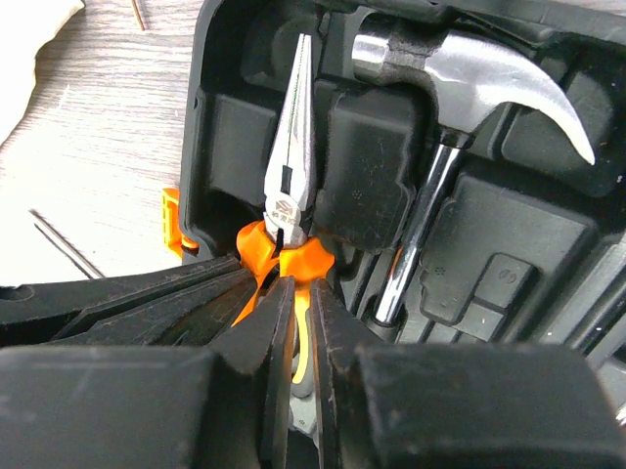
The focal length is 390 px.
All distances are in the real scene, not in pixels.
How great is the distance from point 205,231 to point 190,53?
3.06 inches

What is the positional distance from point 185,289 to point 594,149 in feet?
0.451

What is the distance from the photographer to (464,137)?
0.377ft

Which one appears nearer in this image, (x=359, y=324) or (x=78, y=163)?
(x=359, y=324)

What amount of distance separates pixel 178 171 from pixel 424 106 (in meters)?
0.131

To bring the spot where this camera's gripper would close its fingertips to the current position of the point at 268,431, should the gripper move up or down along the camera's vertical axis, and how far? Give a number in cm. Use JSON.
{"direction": "down", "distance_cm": 2.2}

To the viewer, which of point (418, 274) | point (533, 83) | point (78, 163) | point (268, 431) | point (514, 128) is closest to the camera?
point (268, 431)

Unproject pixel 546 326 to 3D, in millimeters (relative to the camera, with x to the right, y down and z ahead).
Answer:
(74, 27, 118)

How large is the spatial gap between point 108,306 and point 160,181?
0.363 ft

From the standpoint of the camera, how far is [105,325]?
105mm

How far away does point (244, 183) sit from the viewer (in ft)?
0.491

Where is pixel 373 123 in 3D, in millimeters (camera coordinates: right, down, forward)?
(20, -36, 120)

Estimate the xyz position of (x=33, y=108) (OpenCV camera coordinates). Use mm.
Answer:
(-164, -78, 227)

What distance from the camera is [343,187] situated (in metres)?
0.133

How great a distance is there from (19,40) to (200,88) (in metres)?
0.115

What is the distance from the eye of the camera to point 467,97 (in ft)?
0.351

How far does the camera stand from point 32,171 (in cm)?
25.6

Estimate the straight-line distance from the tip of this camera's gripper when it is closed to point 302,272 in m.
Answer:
0.006

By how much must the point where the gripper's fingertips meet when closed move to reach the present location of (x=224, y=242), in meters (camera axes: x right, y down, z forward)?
(-0.034, -0.016, 0.017)

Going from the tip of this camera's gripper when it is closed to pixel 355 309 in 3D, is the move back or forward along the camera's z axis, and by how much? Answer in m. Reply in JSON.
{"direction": "forward", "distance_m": 0.022}

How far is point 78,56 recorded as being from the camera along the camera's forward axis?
0.634 ft

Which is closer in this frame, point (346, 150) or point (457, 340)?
point (346, 150)

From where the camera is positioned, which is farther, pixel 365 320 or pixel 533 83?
pixel 365 320

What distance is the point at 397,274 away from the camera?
0.480ft

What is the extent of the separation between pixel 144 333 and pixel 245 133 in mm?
76

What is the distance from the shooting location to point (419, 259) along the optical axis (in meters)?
0.140

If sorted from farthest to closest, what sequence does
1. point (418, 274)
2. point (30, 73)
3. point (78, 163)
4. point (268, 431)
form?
1. point (78, 163)
2. point (30, 73)
3. point (418, 274)
4. point (268, 431)
